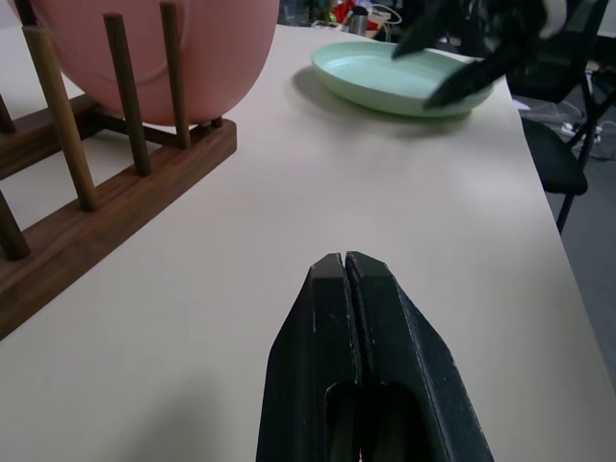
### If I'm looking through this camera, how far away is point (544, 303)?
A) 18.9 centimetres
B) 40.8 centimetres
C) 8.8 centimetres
A

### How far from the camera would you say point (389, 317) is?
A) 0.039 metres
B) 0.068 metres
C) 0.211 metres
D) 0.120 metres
B

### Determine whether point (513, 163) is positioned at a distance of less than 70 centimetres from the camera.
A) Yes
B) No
A

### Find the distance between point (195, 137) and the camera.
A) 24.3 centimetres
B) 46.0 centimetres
A

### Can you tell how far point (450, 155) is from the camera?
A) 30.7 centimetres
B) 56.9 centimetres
A

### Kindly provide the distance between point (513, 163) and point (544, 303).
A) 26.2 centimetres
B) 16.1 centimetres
B

